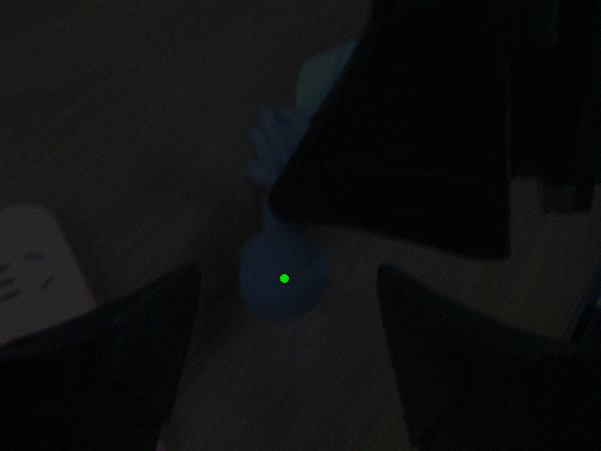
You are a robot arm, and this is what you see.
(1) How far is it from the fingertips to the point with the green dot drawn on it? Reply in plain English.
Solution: Around 0.7 centimetres, I'd say.
